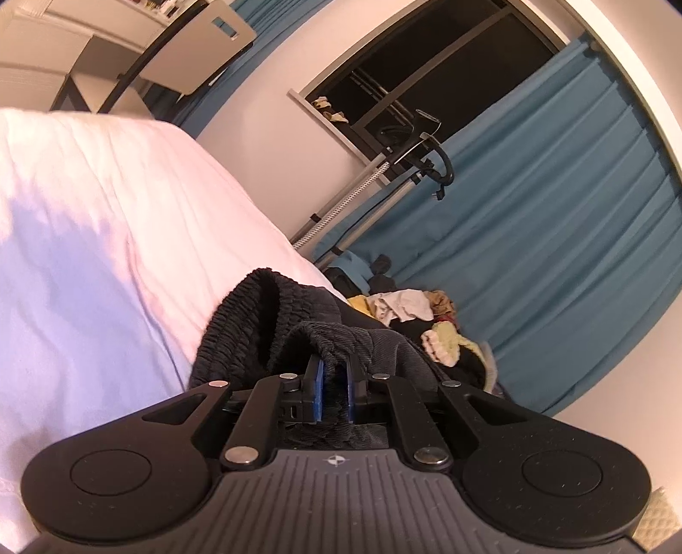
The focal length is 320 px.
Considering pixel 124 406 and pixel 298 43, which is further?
pixel 298 43

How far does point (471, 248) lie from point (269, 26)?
1561 mm

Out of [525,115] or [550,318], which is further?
[550,318]

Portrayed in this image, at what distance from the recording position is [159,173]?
1.177 ft

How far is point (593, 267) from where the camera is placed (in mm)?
1351

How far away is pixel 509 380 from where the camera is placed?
64.49 inches

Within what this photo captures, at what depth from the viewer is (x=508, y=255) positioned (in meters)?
1.464

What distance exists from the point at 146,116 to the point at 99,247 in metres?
1.114

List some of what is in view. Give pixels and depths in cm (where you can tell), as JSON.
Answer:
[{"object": "white bed", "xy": [91, 238], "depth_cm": 22.4}, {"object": "metal stand", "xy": [392, 201], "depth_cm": 117.4}, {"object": "blue curtain", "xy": [555, 238], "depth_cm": 138.1}, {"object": "ribbed elastic waistband", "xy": [250, 324]}]

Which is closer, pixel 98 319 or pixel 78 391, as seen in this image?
pixel 78 391

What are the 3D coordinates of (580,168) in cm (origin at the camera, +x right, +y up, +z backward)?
(122.8, 56.6, -124.9)

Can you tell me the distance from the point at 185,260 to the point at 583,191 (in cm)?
176.9

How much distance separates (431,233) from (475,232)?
8.53 inches

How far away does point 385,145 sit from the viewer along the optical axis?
4.177 ft

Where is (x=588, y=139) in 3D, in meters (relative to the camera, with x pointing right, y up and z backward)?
(1.286, 0.726, -1.199)

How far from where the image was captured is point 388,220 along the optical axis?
1486 millimetres

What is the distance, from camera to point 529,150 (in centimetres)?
129.4

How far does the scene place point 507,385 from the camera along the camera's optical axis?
165.1 centimetres
